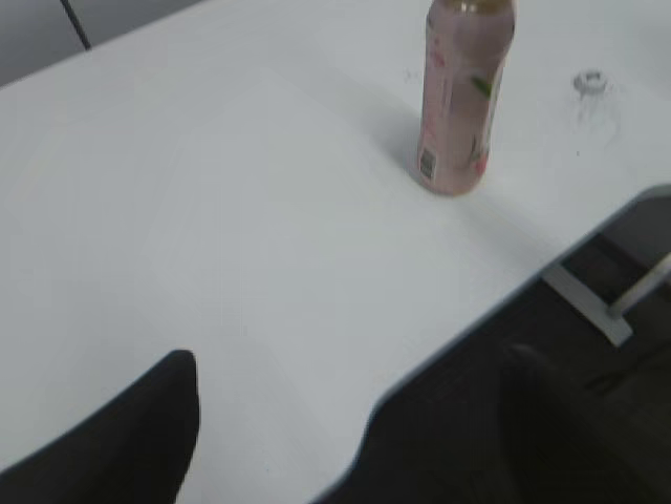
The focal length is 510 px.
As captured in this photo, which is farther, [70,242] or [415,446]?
[415,446]

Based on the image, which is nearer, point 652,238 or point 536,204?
point 536,204

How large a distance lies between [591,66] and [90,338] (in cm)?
56.4

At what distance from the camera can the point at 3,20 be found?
0.629 metres

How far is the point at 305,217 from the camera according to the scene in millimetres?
462

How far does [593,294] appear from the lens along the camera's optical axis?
1241 millimetres

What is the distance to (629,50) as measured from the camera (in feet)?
1.907

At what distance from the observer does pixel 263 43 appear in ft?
2.088

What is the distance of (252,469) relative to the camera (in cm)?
33.6

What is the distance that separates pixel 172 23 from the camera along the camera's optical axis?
668 mm

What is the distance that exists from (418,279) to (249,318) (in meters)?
0.139

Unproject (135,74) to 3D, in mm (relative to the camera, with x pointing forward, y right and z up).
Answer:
(605, -232, 187)

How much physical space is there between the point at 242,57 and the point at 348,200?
0.863ft

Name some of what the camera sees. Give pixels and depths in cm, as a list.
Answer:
- white table leg brace [588,306]: 122.7 cm

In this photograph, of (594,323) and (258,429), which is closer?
(258,429)

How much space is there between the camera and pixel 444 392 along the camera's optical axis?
1143mm

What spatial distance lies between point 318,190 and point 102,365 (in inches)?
9.06

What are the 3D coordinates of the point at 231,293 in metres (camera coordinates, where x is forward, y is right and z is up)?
(0.416, -0.084, -0.047)
